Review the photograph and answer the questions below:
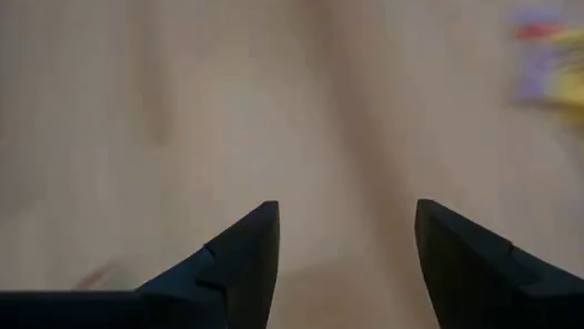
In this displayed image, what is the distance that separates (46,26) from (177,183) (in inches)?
6.98

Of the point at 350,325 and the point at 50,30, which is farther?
the point at 50,30

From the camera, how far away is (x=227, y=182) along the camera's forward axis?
0.236 meters

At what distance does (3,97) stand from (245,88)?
0.589 feet

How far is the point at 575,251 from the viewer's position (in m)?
0.205

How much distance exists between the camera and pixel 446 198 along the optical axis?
0.221 meters

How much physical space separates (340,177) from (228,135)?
0.080 m

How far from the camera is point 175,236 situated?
0.228 meters

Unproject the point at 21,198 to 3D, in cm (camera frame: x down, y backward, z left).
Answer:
(2.2, -24.4, 17.8)

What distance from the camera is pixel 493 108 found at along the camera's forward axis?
23.6cm

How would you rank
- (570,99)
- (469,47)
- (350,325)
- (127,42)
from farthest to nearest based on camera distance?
(127,42)
(469,47)
(570,99)
(350,325)

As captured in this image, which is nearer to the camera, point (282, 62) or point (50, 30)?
point (282, 62)

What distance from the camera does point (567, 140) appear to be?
0.225 metres

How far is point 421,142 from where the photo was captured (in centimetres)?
23.3

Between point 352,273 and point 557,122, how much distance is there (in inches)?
6.60

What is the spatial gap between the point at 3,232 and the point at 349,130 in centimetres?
23.2

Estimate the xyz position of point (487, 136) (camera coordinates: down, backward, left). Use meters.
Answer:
(-0.019, -0.230, -0.128)

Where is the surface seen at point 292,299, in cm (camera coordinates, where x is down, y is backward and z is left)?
(7.8, -21.1, -0.1)

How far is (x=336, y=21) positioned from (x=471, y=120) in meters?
0.120

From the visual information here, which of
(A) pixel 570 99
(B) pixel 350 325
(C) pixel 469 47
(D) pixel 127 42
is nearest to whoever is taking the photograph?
(B) pixel 350 325

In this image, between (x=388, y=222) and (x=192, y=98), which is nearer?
(x=388, y=222)

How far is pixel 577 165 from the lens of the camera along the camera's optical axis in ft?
0.721

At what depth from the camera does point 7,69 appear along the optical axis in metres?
0.277
